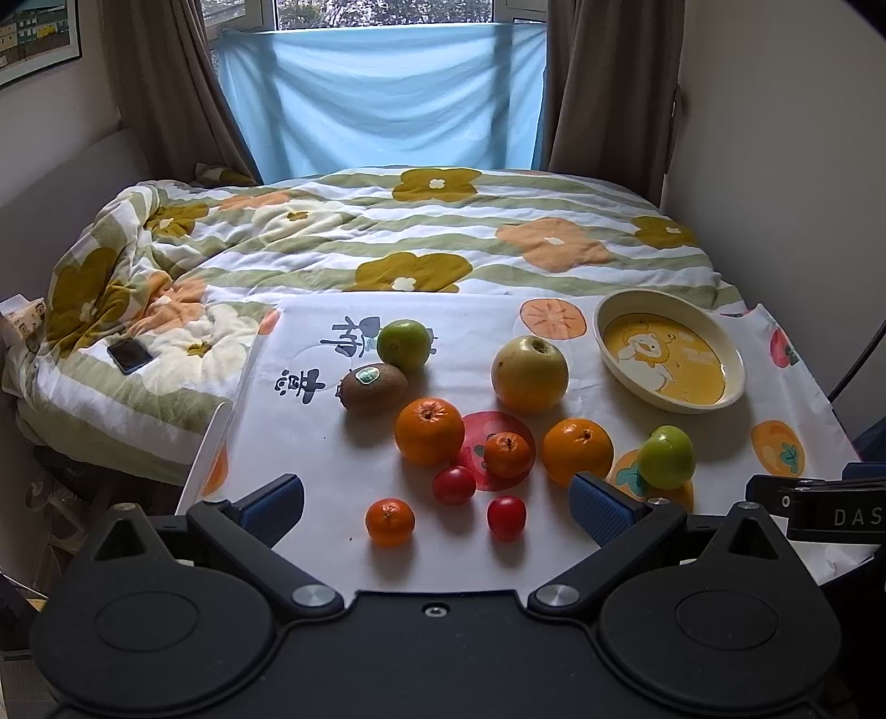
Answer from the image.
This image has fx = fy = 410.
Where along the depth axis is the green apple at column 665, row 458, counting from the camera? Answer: Roughly 29.5 cm
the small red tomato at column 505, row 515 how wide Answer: Roughly 2.9 cm
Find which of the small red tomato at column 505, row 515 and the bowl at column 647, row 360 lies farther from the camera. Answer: The bowl
